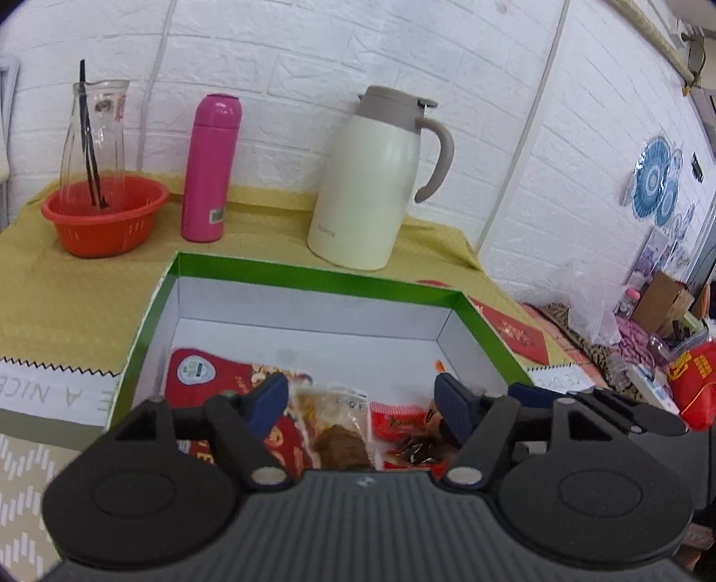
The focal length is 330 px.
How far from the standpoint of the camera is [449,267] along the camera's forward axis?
0.60m

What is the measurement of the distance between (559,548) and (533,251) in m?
0.84

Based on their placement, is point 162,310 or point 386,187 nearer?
point 162,310

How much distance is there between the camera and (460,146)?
0.55m

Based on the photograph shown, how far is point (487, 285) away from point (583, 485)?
0.57 meters

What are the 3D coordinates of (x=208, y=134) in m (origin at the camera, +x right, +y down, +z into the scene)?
(-0.198, -0.201, 0.342)

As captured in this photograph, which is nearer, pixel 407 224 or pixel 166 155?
pixel 166 155

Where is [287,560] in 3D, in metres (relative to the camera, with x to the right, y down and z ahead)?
(-0.012, 0.040, 0.038)

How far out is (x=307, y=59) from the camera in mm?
395

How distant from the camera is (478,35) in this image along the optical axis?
0.43 m

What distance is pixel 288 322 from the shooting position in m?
0.30

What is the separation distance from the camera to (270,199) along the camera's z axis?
497 mm

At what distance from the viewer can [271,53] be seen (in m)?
0.37

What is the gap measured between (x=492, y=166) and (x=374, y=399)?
53.3cm

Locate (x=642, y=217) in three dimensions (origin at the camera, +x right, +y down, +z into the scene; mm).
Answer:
(976, -285, 866)

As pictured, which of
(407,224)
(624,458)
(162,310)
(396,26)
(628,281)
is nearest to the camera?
(624,458)

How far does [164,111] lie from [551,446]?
0.55 m

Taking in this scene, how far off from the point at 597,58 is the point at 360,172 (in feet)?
2.26

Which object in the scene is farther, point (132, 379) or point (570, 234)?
point (570, 234)

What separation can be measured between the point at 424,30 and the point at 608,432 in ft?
1.91

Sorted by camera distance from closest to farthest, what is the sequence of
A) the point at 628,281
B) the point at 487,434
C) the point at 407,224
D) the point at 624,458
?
the point at 624,458
the point at 487,434
the point at 407,224
the point at 628,281

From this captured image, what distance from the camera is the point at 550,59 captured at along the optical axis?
47.9 centimetres

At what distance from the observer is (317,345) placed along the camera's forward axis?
30.6 cm
